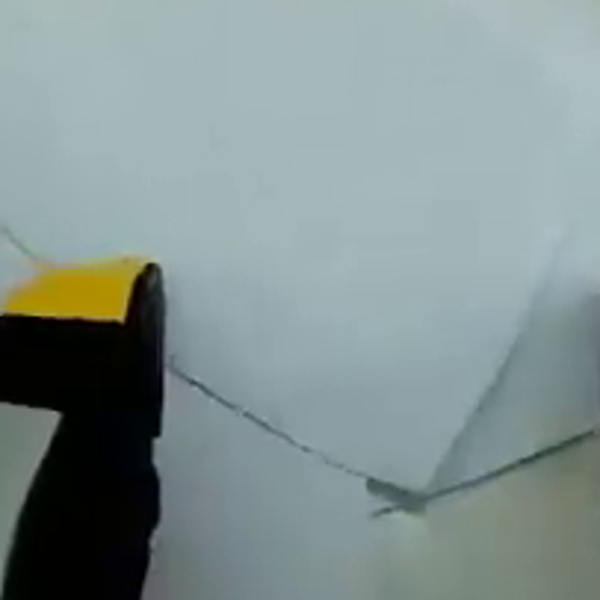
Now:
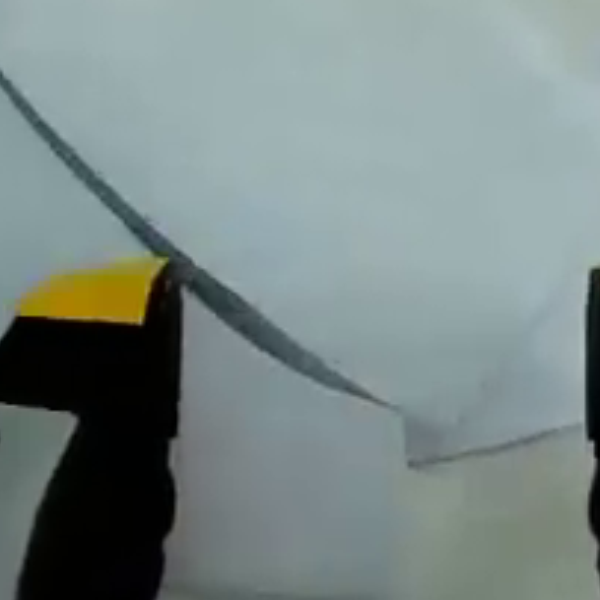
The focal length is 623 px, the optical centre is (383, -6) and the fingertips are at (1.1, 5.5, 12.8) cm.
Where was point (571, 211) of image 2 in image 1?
[561, 182]
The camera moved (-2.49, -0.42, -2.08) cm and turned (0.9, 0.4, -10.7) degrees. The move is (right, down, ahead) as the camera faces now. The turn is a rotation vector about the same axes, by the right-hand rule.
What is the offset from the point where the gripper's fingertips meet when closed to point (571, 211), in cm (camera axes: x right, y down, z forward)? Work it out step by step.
In image 1: (561, 182)
Lens distortion: too large to triangulate
Estimated depth ~ 17.7 cm
Right of the camera ~ 5.8 cm
Down from the camera ~ 6.7 cm
From the fingertips = (right, down, depth) - fingertips = (5.8, 6.7, 17.7) - (1.1, 5.5, 12.8) = (4.7, 1.2, 4.9) cm
Between the fingers? no
